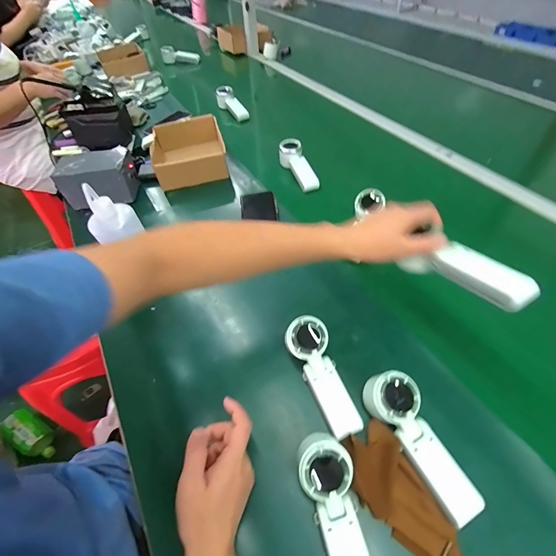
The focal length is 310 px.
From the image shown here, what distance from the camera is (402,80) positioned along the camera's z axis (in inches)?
84.76

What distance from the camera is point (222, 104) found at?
101.8 cm

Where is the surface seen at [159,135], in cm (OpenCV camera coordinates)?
(-32.5, -39.3, 84.0)

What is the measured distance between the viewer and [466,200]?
83.9 centimetres

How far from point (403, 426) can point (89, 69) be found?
1740 millimetres

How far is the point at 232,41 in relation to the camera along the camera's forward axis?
52.56 inches

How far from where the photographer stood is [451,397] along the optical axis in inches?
17.20

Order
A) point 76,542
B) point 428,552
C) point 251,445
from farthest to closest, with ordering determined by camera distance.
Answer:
point 251,445 → point 428,552 → point 76,542

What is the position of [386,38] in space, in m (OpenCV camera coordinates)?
(0.642, -1.411, 1.799)

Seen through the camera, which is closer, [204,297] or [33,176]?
[204,297]

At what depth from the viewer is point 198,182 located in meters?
0.77

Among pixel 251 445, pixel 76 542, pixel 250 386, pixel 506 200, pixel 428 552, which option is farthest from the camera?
pixel 506 200

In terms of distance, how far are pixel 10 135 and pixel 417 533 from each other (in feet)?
5.33

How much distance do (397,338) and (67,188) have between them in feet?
2.51

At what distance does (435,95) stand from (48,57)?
2464mm

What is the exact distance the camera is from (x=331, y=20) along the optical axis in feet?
6.00

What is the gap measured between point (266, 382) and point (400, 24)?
7.054 feet

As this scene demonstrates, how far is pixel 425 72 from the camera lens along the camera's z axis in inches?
86.67

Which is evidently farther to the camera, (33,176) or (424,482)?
(33,176)

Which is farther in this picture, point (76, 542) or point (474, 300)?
point (474, 300)

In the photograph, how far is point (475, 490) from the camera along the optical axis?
0.34 metres

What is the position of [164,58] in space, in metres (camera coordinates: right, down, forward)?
(-0.475, -0.921, 1.279)

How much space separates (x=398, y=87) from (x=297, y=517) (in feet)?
8.64
